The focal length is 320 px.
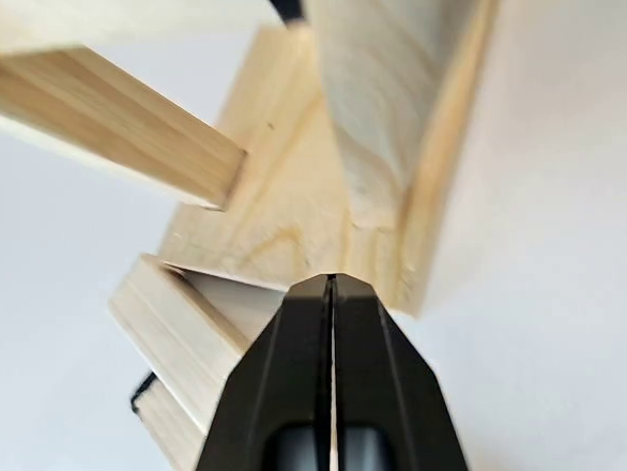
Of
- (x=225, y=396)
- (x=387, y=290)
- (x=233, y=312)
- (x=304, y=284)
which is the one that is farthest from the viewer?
(x=233, y=312)

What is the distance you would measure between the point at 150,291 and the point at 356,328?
0.164m

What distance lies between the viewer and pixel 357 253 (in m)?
0.145

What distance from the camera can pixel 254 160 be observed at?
0.676 feet

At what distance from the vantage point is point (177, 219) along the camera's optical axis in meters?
0.213

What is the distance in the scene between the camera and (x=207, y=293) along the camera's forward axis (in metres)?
0.190

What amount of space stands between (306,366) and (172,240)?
0.174m

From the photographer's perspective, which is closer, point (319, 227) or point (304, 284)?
point (304, 284)

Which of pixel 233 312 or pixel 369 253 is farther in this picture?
pixel 233 312

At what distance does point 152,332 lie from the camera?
179 millimetres

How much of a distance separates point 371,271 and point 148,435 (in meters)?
0.149

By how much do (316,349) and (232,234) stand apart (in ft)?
0.437

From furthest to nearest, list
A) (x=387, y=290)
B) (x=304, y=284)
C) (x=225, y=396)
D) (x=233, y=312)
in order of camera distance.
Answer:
(x=233, y=312) → (x=387, y=290) → (x=304, y=284) → (x=225, y=396)

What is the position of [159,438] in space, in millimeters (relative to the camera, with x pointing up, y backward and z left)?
(-106, -165, 80)

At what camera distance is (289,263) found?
0.157 meters

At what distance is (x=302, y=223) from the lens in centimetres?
16.4

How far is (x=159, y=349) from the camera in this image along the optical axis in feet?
0.565

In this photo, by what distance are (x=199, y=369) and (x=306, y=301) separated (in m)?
0.113

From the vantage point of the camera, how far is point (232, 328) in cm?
17.1

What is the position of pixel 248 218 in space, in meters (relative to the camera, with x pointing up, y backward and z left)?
(0.009, -0.184, 0.036)

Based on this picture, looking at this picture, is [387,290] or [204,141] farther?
[204,141]

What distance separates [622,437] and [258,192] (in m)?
0.194

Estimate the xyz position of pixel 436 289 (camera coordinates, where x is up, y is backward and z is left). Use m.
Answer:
(-0.025, -0.144, -0.056)
